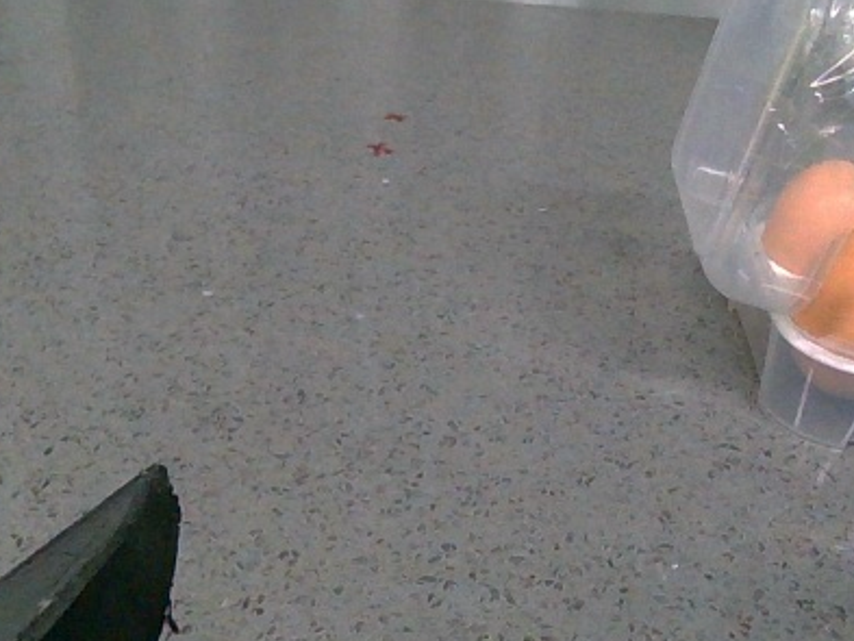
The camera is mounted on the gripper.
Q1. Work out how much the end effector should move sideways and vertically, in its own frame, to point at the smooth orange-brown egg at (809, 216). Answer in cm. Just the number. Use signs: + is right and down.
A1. [8.5, 2.1]

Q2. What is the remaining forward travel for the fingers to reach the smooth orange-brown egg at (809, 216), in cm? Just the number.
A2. 13.3

